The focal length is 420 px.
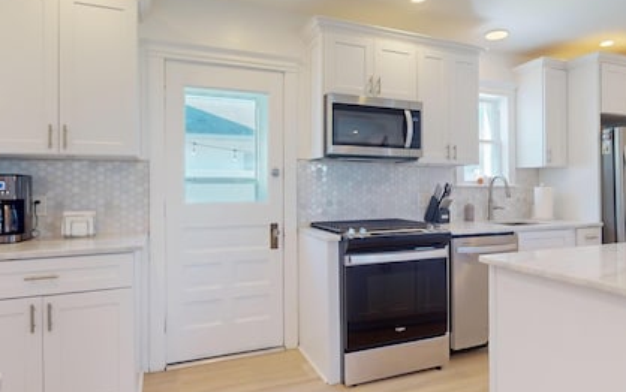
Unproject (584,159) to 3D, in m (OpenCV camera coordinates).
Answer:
(2.53, -0.34, 3.65)

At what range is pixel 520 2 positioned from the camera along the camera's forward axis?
2.86 metres

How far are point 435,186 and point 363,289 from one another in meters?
1.43

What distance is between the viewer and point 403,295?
275 cm

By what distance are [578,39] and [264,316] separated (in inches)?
143

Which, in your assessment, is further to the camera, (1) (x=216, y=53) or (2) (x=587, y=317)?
(1) (x=216, y=53)

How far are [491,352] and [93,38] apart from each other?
2644 mm

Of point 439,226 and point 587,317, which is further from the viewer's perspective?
point 439,226

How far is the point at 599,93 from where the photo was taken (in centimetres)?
349

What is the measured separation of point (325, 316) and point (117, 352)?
114cm

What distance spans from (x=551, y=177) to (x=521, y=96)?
0.88m

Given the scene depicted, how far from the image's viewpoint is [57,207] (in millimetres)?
2776

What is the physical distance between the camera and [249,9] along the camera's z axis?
311cm

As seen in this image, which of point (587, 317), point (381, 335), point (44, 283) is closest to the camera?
point (587, 317)

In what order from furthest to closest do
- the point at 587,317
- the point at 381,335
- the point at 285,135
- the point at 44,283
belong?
the point at 285,135, the point at 381,335, the point at 44,283, the point at 587,317

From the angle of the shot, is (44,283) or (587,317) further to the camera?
(44,283)

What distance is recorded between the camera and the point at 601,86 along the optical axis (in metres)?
3.50

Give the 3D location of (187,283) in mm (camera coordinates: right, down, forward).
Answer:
(-842, 598, 3041)

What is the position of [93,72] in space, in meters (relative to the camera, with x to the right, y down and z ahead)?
(-1.21, -0.70, 2.49)

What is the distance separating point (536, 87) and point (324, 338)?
9.83ft

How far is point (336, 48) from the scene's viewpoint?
9.75 ft

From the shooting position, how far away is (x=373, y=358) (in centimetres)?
266

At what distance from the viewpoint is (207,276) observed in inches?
121
